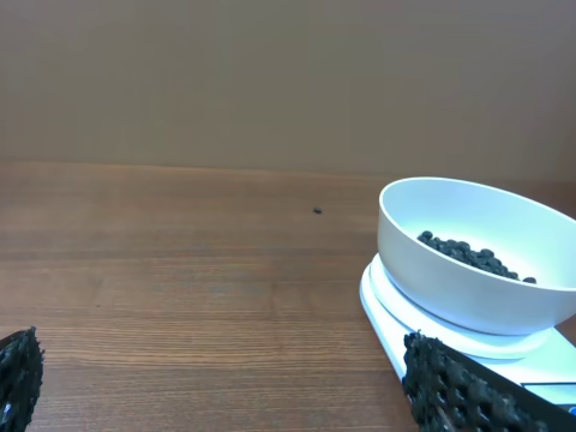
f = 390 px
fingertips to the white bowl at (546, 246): 0.37 m
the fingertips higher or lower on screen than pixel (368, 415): higher
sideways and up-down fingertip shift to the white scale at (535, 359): 0.23 m to the right, then 0.15 m down
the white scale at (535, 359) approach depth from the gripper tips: 0.14 m
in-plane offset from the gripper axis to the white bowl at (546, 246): 0.28 m to the right, then 0.10 m down
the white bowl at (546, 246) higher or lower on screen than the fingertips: higher
